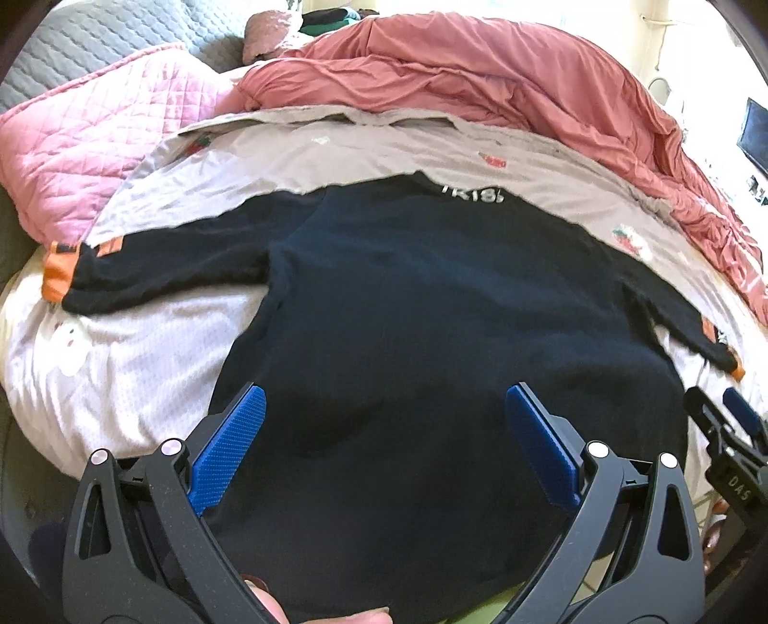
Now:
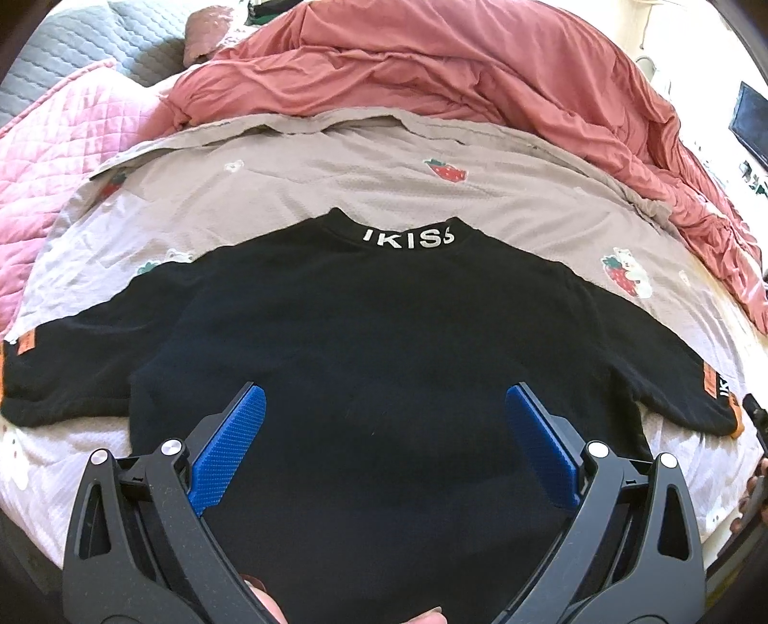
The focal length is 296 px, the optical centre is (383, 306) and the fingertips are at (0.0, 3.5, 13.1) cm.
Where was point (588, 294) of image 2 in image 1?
[601, 245]
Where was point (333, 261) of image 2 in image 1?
[423, 200]
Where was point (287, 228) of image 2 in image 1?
[386, 178]
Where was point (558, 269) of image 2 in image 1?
[577, 228]
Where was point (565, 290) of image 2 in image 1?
[583, 239]
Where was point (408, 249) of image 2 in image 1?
[472, 201]
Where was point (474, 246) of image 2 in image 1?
[517, 206]
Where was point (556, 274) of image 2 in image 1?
[576, 230]
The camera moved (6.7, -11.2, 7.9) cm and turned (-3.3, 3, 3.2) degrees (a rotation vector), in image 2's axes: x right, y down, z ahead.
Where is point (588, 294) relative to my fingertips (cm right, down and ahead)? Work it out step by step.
In image 1: (601, 245)
Lens distortion: too large to triangulate
Estimated depth ≈ 26.3 cm
Right of the camera ≈ 22.1 cm
Down from the camera ≈ -1.3 cm
Offset = (right, down, depth) - fingertips = (22.1, -1.3, 26.3) - (0.0, 3.5, 13.1) = (22.1, -4.8, 13.2) cm
Between the fingers? no
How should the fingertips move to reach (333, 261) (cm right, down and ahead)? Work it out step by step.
In image 1: (423, 200)
Lens distortion: too large to triangulate
Estimated depth ≈ 25.7 cm
Right of the camera = (x - centre x) * depth / focal length = (333 - 383) * 25.7 / 296 = -4.3 cm
Down from the camera = (y - centre y) * depth / focal length = (261 - 306) * 25.7 / 296 = -3.9 cm
Offset = (right, down, depth) - fingertips = (-4.3, -3.9, 25.7) - (0.0, 3.5, 13.1) = (-4.3, -7.4, 12.6) cm
Between the fingers? no
